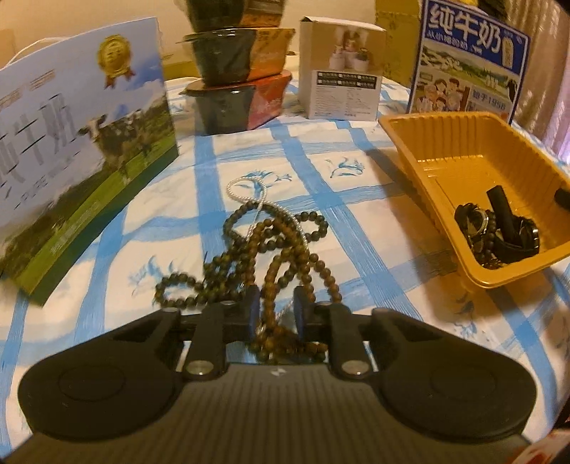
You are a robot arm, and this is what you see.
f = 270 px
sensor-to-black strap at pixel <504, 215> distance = 191 millimeters
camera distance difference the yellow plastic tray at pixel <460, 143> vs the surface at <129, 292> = 126 millimeters
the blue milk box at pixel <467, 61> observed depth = 320 millimeters
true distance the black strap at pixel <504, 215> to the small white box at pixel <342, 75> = 333 millimeters
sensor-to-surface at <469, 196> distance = 273 millimeters
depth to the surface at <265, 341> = 156 millimeters
